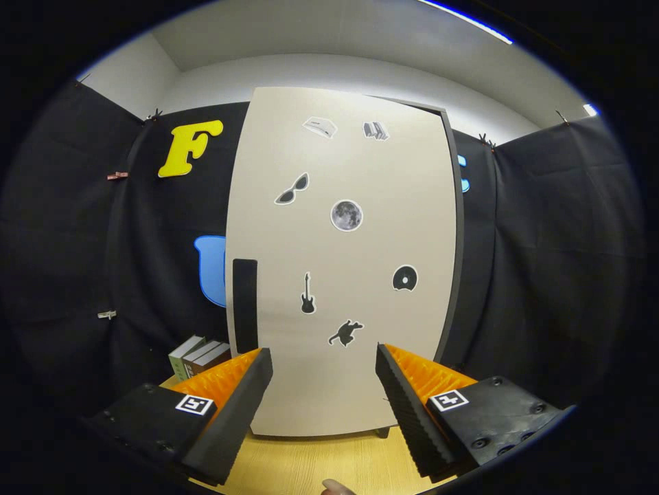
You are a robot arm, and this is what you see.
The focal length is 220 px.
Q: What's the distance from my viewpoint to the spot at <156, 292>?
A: ~607 mm
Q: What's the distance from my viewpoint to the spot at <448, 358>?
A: ~855 mm
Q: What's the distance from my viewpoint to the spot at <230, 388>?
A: ~84 mm
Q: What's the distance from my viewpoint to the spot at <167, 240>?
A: ~627 mm
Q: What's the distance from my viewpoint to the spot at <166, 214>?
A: ~628 mm
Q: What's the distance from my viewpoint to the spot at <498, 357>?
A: ~768 mm
